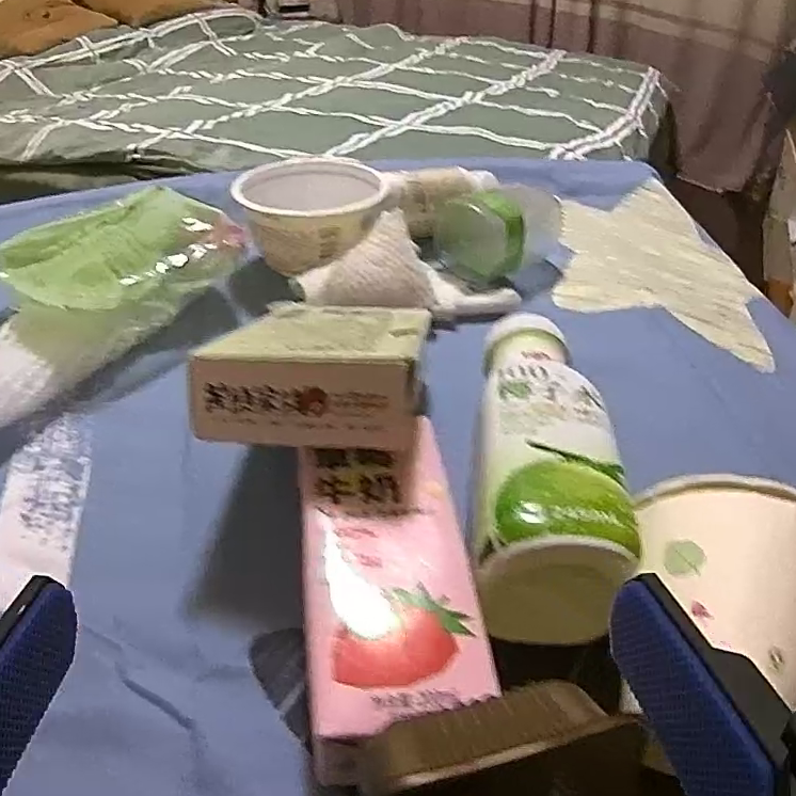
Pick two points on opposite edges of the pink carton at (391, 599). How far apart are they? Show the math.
True size ≈ 5.0 cm
Edges: (305, 620), (472, 580)
Size in pixels = sqrt((472 - 305)^2 + (620 - 580)^2) = 172 px
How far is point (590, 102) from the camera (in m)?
1.464
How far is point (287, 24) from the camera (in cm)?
240.7
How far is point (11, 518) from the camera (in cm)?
25.6
